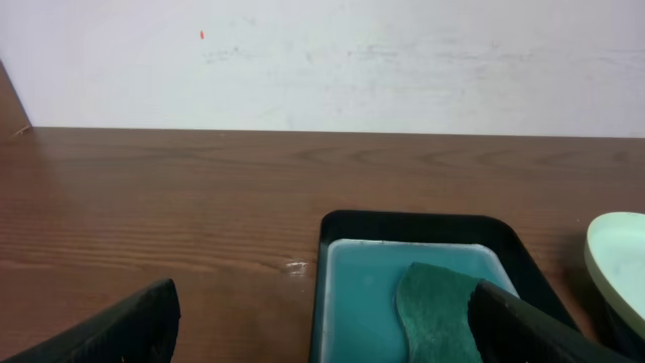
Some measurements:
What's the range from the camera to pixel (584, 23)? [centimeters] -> Looks like 51.1 centimeters.
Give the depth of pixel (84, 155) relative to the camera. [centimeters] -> 50.5 centimeters or so.
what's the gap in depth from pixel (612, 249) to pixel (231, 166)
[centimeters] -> That's about 16.1 centimeters.
